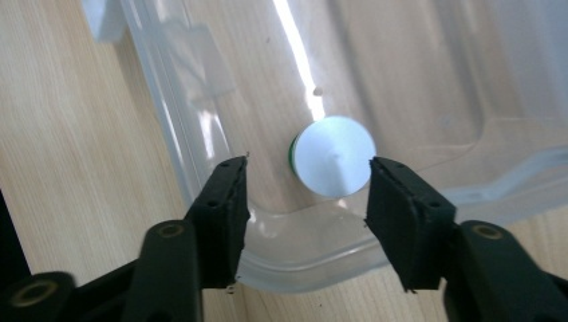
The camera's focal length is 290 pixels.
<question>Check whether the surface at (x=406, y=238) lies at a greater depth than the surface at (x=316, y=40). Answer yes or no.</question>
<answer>No</answer>
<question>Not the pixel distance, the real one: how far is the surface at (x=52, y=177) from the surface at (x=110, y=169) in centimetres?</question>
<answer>3.8 cm</answer>
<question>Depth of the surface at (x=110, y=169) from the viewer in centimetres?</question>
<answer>19.3 cm</answer>
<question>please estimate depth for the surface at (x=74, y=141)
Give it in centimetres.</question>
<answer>19.2 cm</answer>
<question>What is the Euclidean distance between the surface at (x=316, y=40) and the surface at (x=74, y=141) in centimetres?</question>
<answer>17.5 cm</answer>
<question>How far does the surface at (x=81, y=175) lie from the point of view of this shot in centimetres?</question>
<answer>19.2 cm</answer>
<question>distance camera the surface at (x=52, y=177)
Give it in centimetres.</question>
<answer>19.1 cm</answer>
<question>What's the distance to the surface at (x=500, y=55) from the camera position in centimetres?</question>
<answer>20.3 cm</answer>
